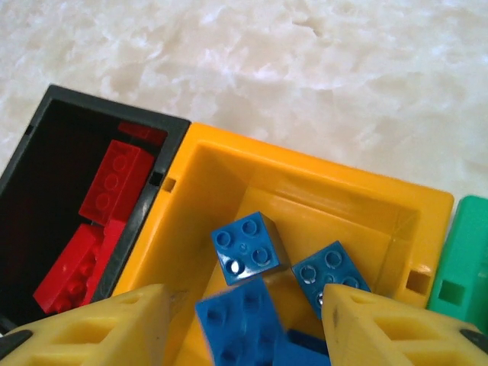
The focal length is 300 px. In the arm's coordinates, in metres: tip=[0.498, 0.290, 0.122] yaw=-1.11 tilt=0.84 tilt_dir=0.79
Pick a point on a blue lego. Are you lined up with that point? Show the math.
Blue lego: at (239, 322)
Going straight down, the gripper lands at: (301, 293)
Offset right in the image ~ -0.021 m
Offset up in the image ~ -0.012 m
Image right, in the arm's axes = (cos(yaw), sin(yaw)) = (cos(-1.11), sin(-1.11)) = (0.445, -0.896)
Image up, in the arm's axes = (-sin(yaw), cos(yaw)) = (0.896, 0.445)
Move = offset right * image right + offset up * image up = -0.021 * (0.445, -0.896) + (-0.012) * (0.896, 0.445) = (-0.020, 0.013) m
Target = tip + move = (0.498, 0.290) + (-0.020, 0.013) = (0.478, 0.303) m
Distance to move = sqrt((-0.020)**2 + 0.013**2) = 0.024 m
Lined up (within 0.02 m)? 0.024 >= 0.02, so no
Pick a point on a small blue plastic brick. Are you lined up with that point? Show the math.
Small blue plastic brick: at (248, 245)
Going straight down, the gripper lands at: (301, 293)
Offset right in the image ~ -0.022 m
Offset up in the image ~ 0.026 m
Image right, in the arm's axes = (cos(yaw), sin(yaw)) = (cos(-1.11), sin(-1.11)) = (0.445, -0.896)
Image up, in the arm's axes = (-sin(yaw), cos(yaw)) = (0.896, 0.445)
Move = offset right * image right + offset up * image up = -0.022 * (0.445, -0.896) + 0.026 * (0.896, 0.445) = (0.014, 0.031) m
Target = tip + move = (0.498, 0.290) + (0.014, 0.031) = (0.512, 0.321) m
Distance to move = sqrt(0.014**2 + 0.031**2) = 0.034 m
Lined up (within 0.02 m)? 0.034 >= 0.02, so no
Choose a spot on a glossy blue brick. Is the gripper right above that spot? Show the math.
Glossy blue brick: at (290, 354)
Going straight down, the gripper lands at: (301, 293)
Offset right in the image ~ 0.001 m
Offset up in the image ~ -0.026 m
Image right, in the arm's axes = (cos(yaw), sin(yaw)) = (cos(-1.11), sin(-1.11)) = (0.445, -0.896)
Image up, in the arm's axes = (-sin(yaw), cos(yaw)) = (0.896, 0.445)
Move = offset right * image right + offset up * image up = 0.001 * (0.445, -0.896) + (-0.026) * (0.896, 0.445) = (-0.023, -0.012) m
Target = tip + move = (0.498, 0.290) + (-0.023, -0.012) = (0.475, 0.278) m
Distance to move = sqrt((-0.023)**2 + (-0.012)**2) = 0.026 m
Lined up (within 0.02 m)? 0.026 >= 0.02, so no
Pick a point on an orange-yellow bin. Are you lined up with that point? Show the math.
Orange-yellow bin: at (226, 175)
Going straight down, the gripper lands at: (301, 293)
Offset right in the image ~ -0.033 m
Offset up in the image ~ 0.068 m
Image right, in the arm's axes = (cos(yaw), sin(yaw)) = (cos(-1.11), sin(-1.11)) = (0.445, -0.896)
Image up, in the arm's axes = (-sin(yaw), cos(yaw)) = (0.896, 0.445)
Move = offset right * image right + offset up * image up = -0.033 * (0.445, -0.896) + 0.068 * (0.896, 0.445) = (0.046, 0.060) m
Target = tip + move = (0.498, 0.290) + (0.046, 0.060) = (0.544, 0.350) m
Distance to move = sqrt(0.046**2 + 0.060**2) = 0.076 m
Lined up (within 0.02 m)? 0.076 >= 0.02, so no
